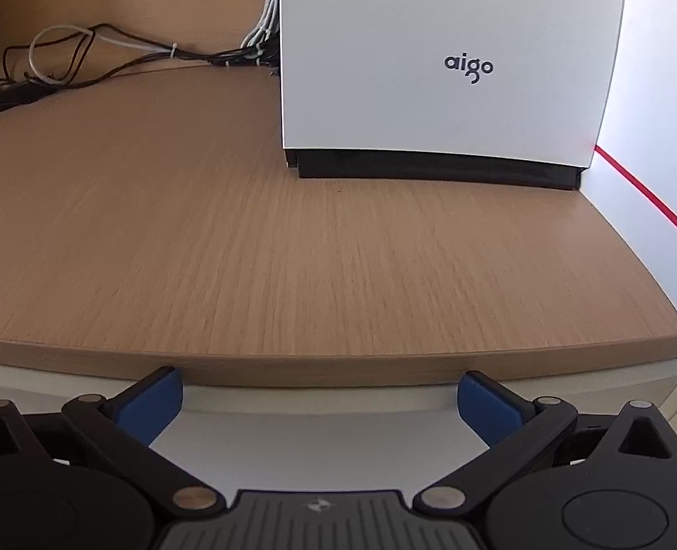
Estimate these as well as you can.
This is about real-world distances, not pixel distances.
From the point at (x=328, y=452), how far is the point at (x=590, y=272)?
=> 15.4 centimetres
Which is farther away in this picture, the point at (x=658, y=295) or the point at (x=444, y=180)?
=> the point at (x=444, y=180)
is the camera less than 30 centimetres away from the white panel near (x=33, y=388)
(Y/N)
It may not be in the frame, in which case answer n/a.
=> Y
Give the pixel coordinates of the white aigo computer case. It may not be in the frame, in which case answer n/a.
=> (x=445, y=23)
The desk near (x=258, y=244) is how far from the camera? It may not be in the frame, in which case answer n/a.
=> 20.1 centimetres
